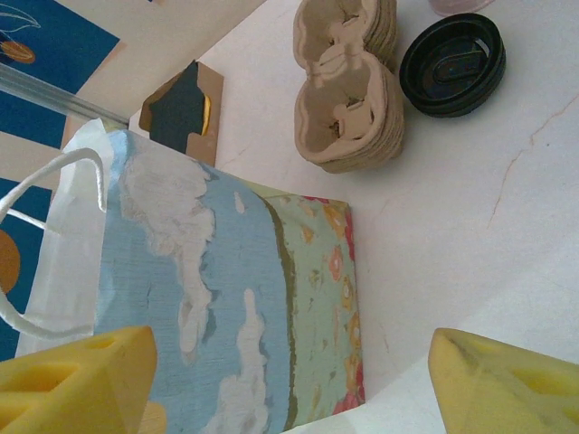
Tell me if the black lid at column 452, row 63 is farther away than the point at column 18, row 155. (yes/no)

no

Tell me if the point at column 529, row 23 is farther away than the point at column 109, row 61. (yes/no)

no

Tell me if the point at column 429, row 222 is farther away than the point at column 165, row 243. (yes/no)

yes

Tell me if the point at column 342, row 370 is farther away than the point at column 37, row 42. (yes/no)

no

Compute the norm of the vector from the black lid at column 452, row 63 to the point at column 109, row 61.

75 cm

